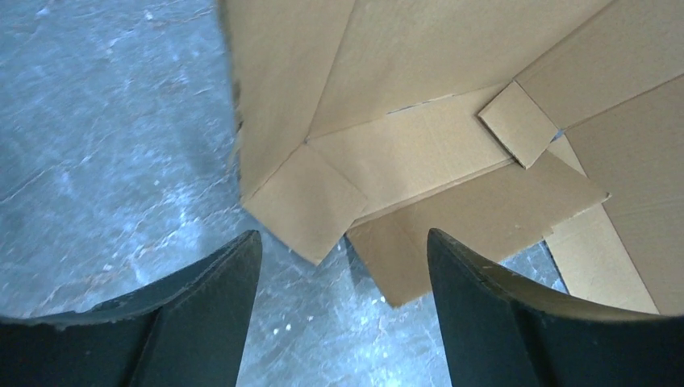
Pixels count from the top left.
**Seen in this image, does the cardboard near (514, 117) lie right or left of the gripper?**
Right

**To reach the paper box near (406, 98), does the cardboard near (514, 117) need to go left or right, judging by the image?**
Left

